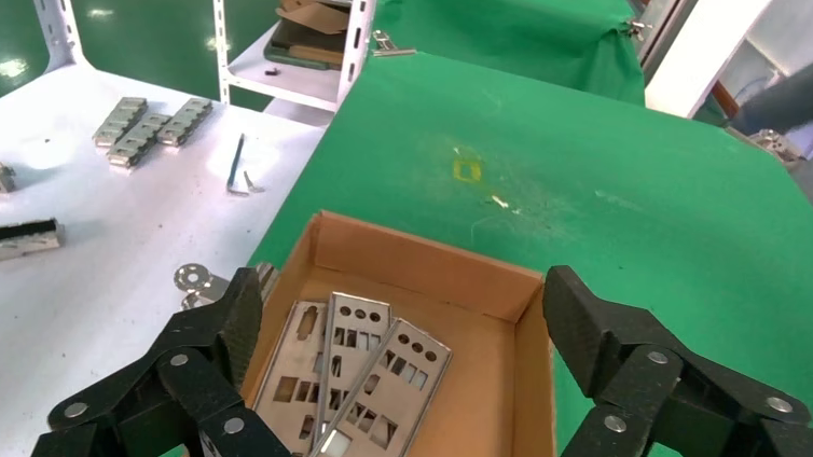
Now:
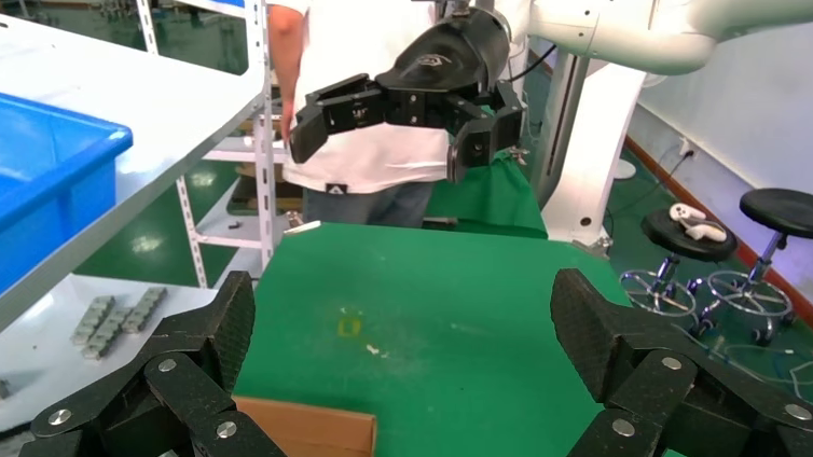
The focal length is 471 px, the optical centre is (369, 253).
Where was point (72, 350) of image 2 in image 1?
[95, 152]
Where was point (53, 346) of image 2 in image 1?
[71, 142]
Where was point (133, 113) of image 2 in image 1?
out of view
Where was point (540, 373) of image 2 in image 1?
[716, 267]
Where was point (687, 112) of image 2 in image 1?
[788, 40]
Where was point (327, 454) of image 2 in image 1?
[459, 316]
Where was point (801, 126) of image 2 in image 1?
out of view
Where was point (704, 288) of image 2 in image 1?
hidden
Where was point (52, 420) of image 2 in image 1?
on the gripper
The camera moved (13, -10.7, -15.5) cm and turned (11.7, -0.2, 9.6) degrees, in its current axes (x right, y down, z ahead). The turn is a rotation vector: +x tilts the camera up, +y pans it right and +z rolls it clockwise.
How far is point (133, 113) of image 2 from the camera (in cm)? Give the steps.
Match in image 1: out of view, so can't triangulate
Depth ~ 55.1 cm
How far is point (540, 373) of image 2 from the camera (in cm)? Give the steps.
Match in image 1: (716, 267)
Lens distortion: small
With the camera's turn undone = (716, 267) rotated by (-11.7, 0.2, -9.6) degrees = (729, 305)
Shift in x = 729 - 540 = 189 px
Pixels from centre = 729 - 369 = 360 px
Depth = (focal length * move right - pixels from centre * move ahead) / shift = (471 * 13 - 360 * (-15.5)) / 189 = (6123 - (-5580)) / 189 = 11703 / 189 = 61.9 cm
